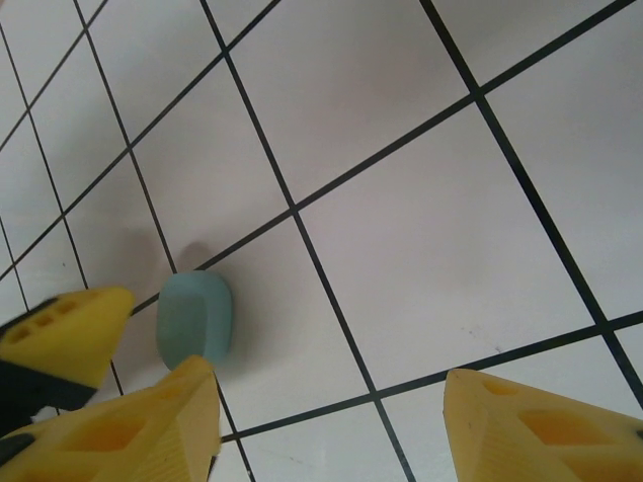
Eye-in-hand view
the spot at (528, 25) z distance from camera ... 150 millimetres
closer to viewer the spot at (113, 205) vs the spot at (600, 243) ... the spot at (600, 243)
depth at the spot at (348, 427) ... 198 millimetres
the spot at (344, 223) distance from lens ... 194 millimetres
